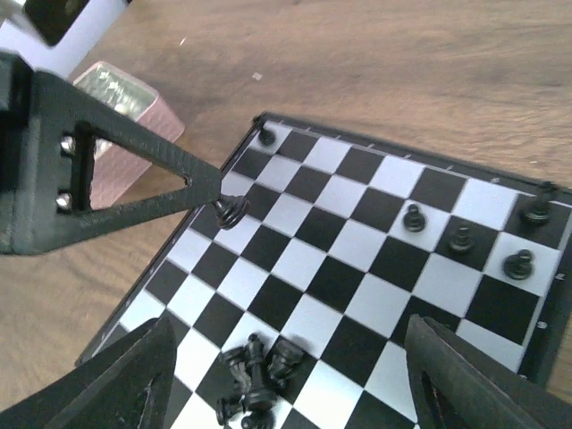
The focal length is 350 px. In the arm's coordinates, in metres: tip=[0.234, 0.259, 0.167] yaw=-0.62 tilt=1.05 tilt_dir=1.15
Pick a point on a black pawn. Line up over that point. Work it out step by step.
Black pawn: pixel (517, 267)
Going straight down, the gripper lands at: (365, 393)
Gap right in the image ≈ 0.097 m
Gap up in the image ≈ 0.063 m
Image right, in the arm's axes = (cos(yaw), sin(yaw)) = (cos(-0.62), sin(-0.62)) = (0.814, -0.581)
Image up, in the arm's axes = (-sin(yaw), cos(yaw)) = (0.581, 0.814)
Move = gap right · image right + gap up · image up = 0.097 · (0.814, -0.581) + 0.063 · (0.581, 0.814) = (0.116, -0.005) m
New position = tip + move = (0.234, 0.259) + (0.116, -0.005) = (0.350, 0.254) m
Distance to move = √(0.116² + (-0.005)²) = 0.116 m
Lined up before moving (within 0.02 m)? 0.116 ≥ 0.02, so no
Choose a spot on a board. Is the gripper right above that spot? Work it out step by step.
Board: pixel (323, 270)
Going straight down, the gripper lands at: (365, 393)
Gap right in the image ≈ -0.020 m
Gap up in the image ≈ 0.080 m
Image right, in the arm's axes = (cos(yaw), sin(yaw)) = (cos(-0.62), sin(-0.62)) = (0.814, -0.581)
Image up, in the arm's axes = (-sin(yaw), cos(yaw)) = (0.581, 0.814)
Move = gap right · image right + gap up · image up = -0.020 · (0.814, -0.581) + 0.080 · (0.581, 0.814) = (0.030, 0.077) m
New position = tip + move = (0.234, 0.259) + (0.030, 0.077) = (0.264, 0.336) m
Distance to move = √(0.030² + 0.077²) = 0.083 m
Lined up (within 0.02 m)? 0.083 ≥ 0.02, so no
